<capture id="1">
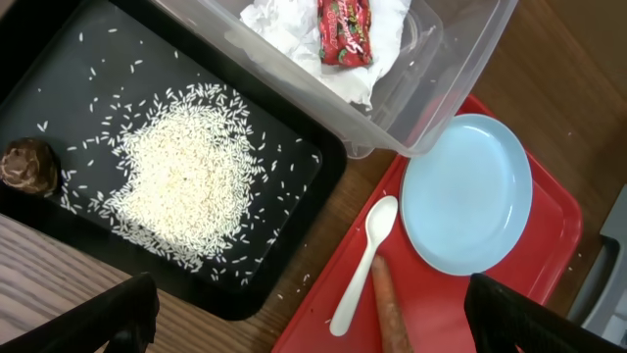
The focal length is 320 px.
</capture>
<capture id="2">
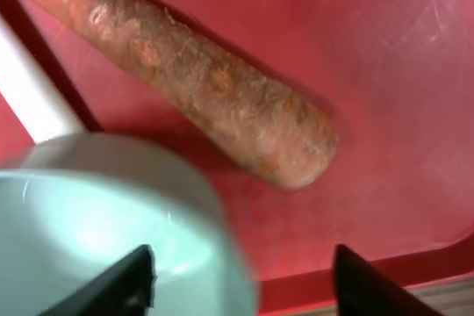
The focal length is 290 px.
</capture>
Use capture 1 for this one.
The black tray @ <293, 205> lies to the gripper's left.
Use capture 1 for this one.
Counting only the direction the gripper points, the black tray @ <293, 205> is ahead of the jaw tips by 205 millimetres.
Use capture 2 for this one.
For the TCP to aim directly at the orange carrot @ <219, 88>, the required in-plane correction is 8 millimetres to the left and 51 millimetres up.
